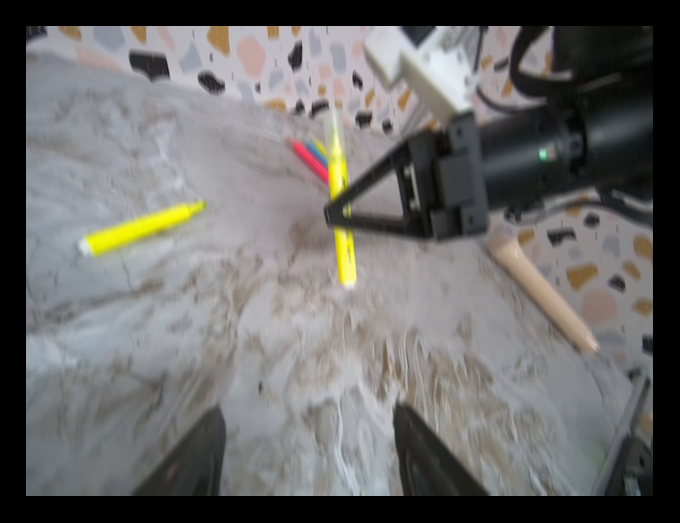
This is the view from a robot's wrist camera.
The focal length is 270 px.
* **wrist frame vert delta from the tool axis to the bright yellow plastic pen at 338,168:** Up 6.2 centimeters
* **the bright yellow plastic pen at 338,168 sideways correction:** Right 2.4 centimeters
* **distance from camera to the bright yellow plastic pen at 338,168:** 21.1 centimeters
